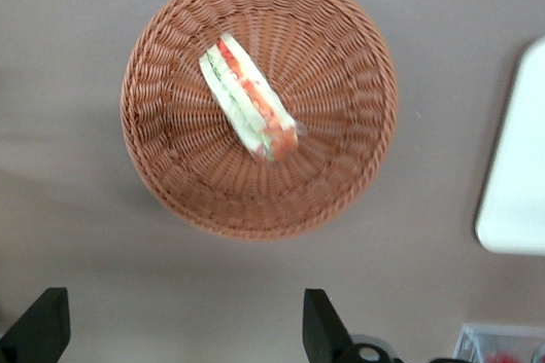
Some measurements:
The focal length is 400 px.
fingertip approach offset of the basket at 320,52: 0.305 metres
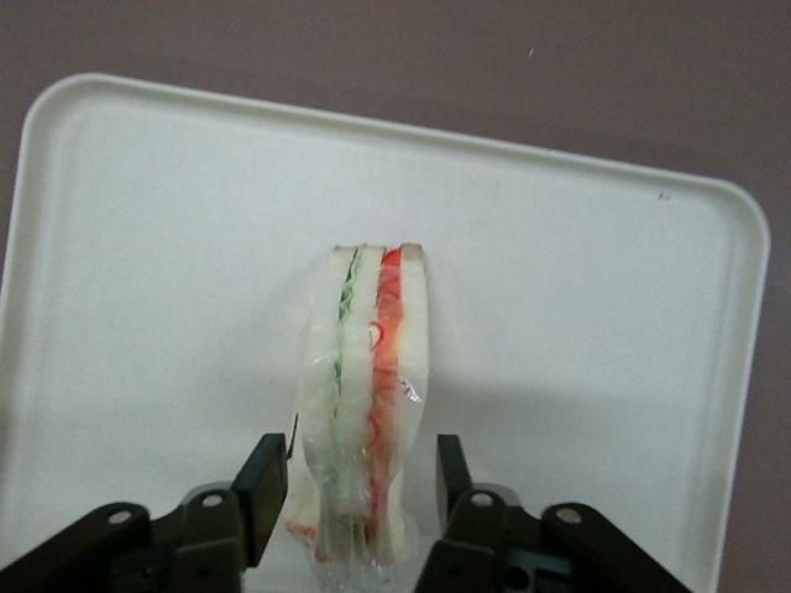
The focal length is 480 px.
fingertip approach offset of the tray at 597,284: 0.100 metres
